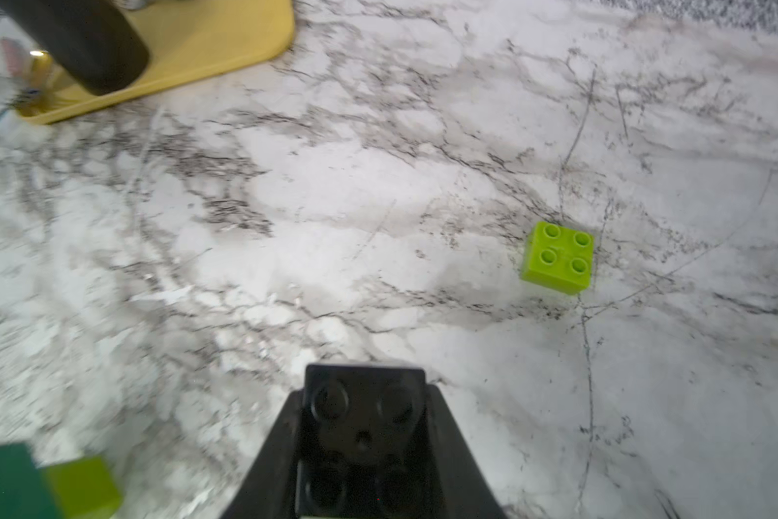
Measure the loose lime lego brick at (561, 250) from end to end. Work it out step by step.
True span ≈ 3.5 cm
Edges: (552, 288), (567, 228)
Span in pixels = sqrt((567 - 552)^2 + (288 - 228)^2) = 62 px
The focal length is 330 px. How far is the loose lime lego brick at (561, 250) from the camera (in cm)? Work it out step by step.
Depth = focal length * true span / span in pixels = 330 * 3.5 / 62 = 18.6 cm
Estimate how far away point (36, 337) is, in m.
0.246
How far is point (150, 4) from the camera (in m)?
0.412
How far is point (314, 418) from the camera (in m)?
0.084
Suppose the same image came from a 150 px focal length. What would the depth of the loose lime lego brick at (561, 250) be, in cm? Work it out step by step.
Depth = focal length * true span / span in pixels = 150 * 3.5 / 62 = 8.5 cm
